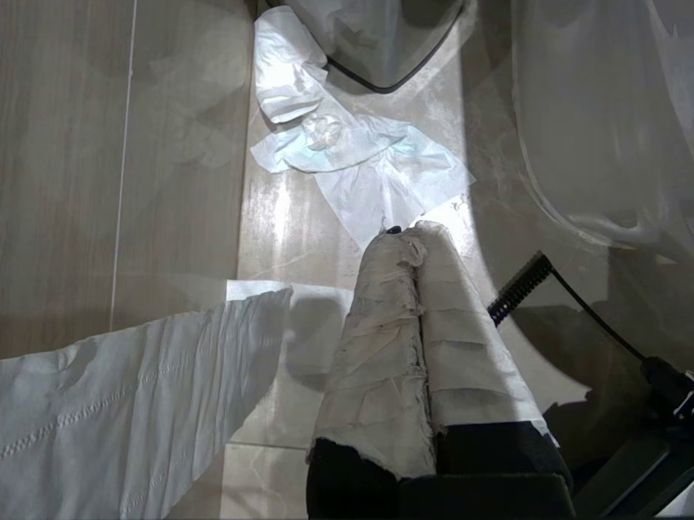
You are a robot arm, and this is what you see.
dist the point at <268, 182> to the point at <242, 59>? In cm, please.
14.5

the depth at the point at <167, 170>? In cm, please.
41.4

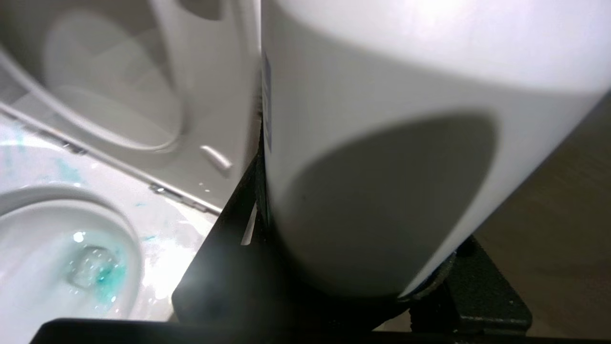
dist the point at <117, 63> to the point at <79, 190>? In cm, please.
26.9

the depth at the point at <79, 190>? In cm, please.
49.6

